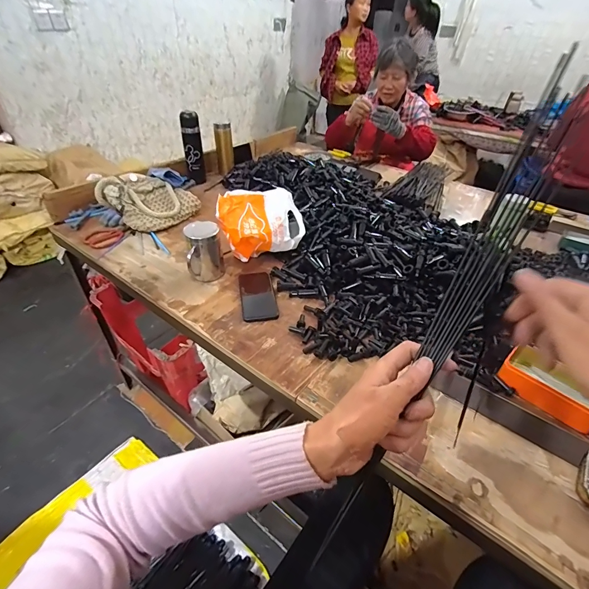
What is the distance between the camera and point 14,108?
6.299 feet

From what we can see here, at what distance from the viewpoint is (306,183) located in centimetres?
108.9

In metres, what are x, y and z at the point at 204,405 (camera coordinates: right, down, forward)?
(-0.292, 0.362, 1.105)

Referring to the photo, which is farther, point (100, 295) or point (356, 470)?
point (100, 295)

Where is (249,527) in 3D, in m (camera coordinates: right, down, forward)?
(-0.141, 0.722, 1.046)

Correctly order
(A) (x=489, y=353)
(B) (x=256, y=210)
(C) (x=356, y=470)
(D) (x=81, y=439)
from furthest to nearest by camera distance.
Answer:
(D) (x=81, y=439) → (B) (x=256, y=210) → (A) (x=489, y=353) → (C) (x=356, y=470)

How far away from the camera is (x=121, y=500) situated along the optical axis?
12.19 inches

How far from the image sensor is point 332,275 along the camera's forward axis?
2.563 feet

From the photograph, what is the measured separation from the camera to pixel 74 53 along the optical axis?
1979 mm

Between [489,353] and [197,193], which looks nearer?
[489,353]

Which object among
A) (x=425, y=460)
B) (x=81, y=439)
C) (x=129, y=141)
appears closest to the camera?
(x=425, y=460)

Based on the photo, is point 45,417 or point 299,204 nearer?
point 299,204

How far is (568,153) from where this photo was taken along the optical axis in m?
1.44

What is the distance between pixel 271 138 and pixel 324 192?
60.2cm

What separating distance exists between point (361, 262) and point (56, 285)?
173.6 centimetres

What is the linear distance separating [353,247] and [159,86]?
88.21 inches

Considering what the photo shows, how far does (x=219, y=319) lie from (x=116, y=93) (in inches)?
90.36

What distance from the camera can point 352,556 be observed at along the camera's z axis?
45.5cm

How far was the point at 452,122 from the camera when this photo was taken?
2.08 meters

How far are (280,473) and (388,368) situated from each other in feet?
0.43

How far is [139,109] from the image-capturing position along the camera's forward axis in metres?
2.26

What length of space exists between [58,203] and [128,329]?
0.44 m

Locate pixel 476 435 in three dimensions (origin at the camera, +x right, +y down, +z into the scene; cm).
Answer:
(27.5, 21.3, 51.1)
